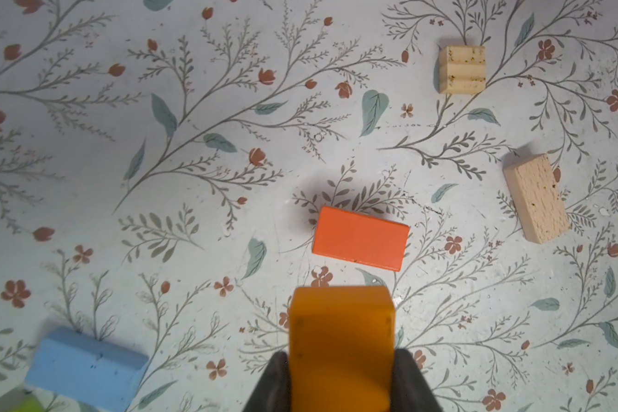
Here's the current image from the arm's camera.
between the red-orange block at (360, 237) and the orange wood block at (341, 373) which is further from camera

red-orange block

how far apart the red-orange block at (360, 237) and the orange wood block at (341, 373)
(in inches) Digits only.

5

